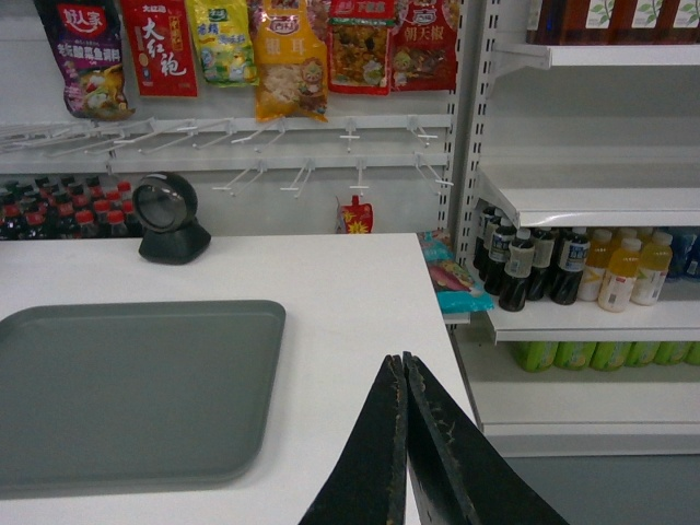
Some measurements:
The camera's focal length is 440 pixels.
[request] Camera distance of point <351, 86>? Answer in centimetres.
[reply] 102.1 cm
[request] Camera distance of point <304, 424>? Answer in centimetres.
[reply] 40.4 cm
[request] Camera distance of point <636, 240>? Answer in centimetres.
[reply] 100.3 cm
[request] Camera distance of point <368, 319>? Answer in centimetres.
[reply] 54.8 cm
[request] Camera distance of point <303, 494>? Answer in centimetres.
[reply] 34.5 cm
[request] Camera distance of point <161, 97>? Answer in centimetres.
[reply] 104.4 cm
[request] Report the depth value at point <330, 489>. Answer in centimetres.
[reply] 6.4 cm
